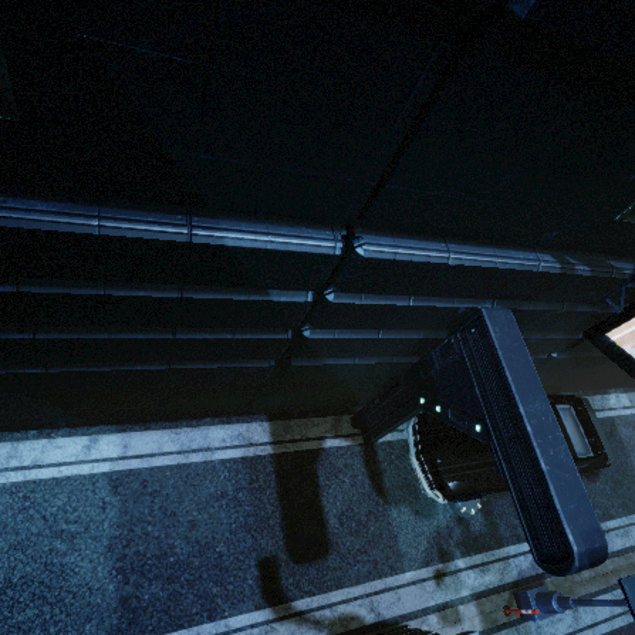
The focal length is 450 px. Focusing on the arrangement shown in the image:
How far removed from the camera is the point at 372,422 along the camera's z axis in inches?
392

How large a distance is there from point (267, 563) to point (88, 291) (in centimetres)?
625

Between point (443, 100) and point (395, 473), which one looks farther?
point (395, 473)

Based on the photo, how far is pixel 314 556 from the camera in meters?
8.70

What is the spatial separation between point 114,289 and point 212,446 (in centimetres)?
523

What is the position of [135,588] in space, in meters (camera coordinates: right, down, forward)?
(-3.06, 4.60, 7.53)

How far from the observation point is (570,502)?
17.6 feet

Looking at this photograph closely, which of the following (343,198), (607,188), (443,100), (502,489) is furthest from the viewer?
(502,489)

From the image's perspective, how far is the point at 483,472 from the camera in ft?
30.0

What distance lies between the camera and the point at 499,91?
12.4 feet

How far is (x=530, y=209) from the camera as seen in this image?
5.19 metres

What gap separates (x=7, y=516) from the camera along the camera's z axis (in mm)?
7517

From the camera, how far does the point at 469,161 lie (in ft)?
14.4

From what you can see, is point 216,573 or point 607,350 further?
point 216,573

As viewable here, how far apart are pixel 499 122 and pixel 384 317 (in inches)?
118

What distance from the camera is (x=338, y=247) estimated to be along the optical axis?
4.91 meters

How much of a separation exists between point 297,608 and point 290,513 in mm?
1688

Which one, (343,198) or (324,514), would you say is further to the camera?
(324,514)

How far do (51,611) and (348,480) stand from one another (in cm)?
567

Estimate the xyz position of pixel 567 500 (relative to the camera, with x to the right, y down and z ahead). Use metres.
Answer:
(3.11, 2.28, 5.36)

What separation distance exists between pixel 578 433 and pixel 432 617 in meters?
5.34

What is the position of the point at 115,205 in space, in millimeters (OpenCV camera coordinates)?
(-1772, -977, 4180)

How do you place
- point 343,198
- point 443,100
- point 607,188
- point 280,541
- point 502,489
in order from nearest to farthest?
point 443,100 → point 343,198 → point 607,188 → point 280,541 → point 502,489
